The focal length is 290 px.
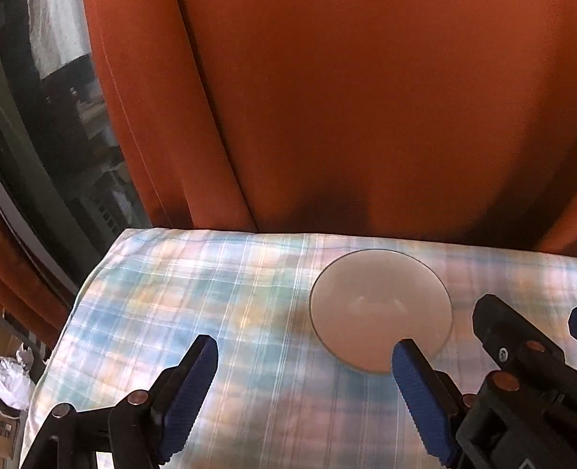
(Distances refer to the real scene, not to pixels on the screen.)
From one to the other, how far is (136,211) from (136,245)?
123.1cm

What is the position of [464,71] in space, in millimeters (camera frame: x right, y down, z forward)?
(154, -153, 197)

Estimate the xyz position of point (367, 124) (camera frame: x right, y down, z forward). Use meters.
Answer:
(0.078, -0.112, 0.272)

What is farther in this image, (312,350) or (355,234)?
(355,234)

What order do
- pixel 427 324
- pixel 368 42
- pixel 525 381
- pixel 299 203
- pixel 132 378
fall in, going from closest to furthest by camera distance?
pixel 525 381 → pixel 368 42 → pixel 427 324 → pixel 132 378 → pixel 299 203

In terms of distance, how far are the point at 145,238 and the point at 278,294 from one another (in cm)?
24.3

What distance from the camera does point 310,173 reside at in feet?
1.094

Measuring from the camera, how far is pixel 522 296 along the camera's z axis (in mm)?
285

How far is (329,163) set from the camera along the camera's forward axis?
0.318 m

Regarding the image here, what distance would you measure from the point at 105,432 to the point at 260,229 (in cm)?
36.3

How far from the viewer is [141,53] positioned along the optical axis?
228 millimetres

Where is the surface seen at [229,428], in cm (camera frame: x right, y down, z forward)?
(-5.9, 18.1, 22.7)

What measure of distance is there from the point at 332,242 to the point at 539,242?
0.319 m

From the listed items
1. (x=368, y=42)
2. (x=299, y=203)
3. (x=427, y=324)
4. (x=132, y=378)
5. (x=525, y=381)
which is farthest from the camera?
(x=299, y=203)

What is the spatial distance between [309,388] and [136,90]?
14.75 inches

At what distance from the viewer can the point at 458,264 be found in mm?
329

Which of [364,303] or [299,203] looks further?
[299,203]

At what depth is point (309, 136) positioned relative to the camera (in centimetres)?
29.3

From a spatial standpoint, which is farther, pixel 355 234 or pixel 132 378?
pixel 355 234

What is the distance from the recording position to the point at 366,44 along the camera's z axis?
0.203 metres

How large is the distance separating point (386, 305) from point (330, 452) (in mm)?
156

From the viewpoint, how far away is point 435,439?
0.062 metres

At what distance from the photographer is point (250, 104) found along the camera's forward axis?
268 mm
